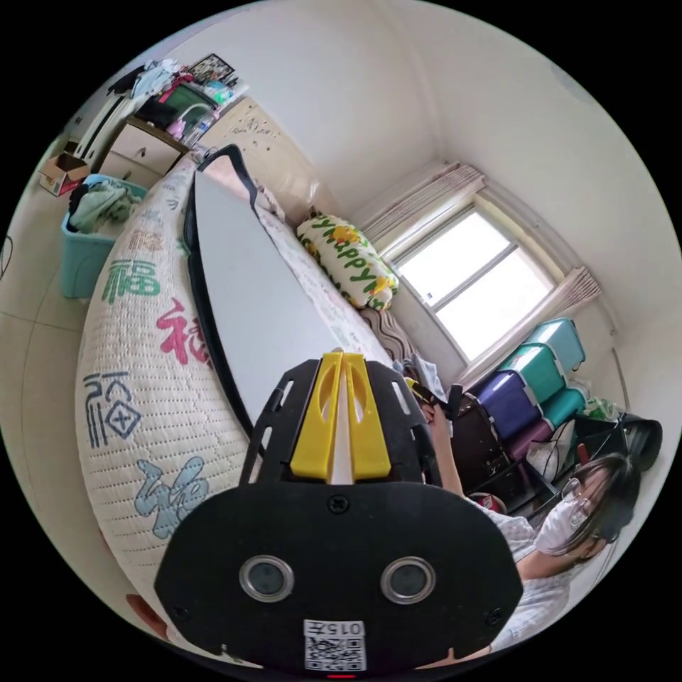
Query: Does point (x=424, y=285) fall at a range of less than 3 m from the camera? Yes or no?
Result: Yes
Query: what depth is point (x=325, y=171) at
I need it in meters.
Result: ~1.854 m
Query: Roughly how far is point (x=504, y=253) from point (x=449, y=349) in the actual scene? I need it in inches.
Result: ~61.6 in
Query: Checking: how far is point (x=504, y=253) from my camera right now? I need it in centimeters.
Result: ~191.0 cm
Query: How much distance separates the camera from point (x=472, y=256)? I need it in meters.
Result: ~2.125 m
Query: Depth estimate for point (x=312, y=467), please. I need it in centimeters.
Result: ~6.1 cm
